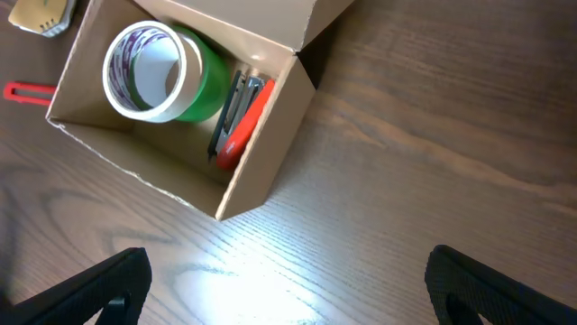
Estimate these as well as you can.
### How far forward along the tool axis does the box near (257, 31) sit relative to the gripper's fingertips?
Approximately 15.6 centimeters.

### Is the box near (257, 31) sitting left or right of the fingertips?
Left.

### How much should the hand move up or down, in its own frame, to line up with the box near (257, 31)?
Up 6.9 centimeters.

